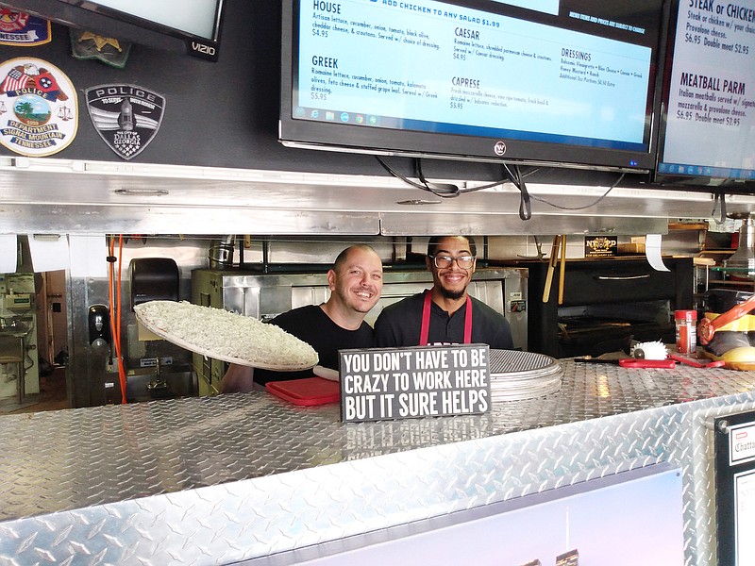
additional distance the paper towel dispenser at column 154, row 280 beyond the man with beard at column 326, row 320: 0.7 m
the humorous sign at column 413, row 382 camera range: 1.6 m
the pizza dough on pan distance from viewpoint: 1.7 m
pixel column 238, row 158 depth value: 1.7 m
